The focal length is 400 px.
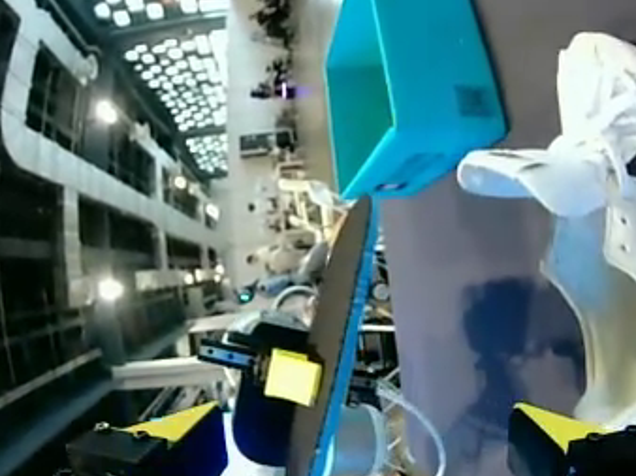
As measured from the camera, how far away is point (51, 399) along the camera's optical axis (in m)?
4.50

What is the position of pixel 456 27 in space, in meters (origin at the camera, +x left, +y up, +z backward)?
(-0.162, 0.267, -0.423)

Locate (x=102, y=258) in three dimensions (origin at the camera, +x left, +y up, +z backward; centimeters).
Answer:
(392.9, -30.4, -644.0)

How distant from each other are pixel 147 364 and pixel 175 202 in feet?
10.91

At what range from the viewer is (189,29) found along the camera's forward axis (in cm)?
665.8

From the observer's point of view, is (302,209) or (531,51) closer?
(531,51)

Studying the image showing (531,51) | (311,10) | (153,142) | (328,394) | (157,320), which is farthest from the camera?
(153,142)

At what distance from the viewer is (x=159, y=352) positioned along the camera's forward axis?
22.754ft

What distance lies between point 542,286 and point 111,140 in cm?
817.0

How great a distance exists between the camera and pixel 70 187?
567.4 centimetres

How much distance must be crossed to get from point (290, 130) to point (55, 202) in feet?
14.35

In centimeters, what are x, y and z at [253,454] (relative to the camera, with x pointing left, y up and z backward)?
(5.3, -16.0, -26.3)

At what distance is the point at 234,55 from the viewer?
6.94 m

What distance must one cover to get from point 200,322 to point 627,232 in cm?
776.2

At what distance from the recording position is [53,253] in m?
5.17

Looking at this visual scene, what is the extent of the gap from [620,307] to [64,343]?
6.66 metres

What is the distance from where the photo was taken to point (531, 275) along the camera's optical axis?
397mm

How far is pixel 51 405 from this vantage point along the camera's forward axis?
4475 mm

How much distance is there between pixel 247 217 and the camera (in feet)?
24.78

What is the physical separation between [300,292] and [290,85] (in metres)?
5.02

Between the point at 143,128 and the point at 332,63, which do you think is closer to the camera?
the point at 332,63

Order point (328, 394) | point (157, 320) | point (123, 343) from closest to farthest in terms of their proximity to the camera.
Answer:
point (328, 394) < point (123, 343) < point (157, 320)

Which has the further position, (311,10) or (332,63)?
(311,10)
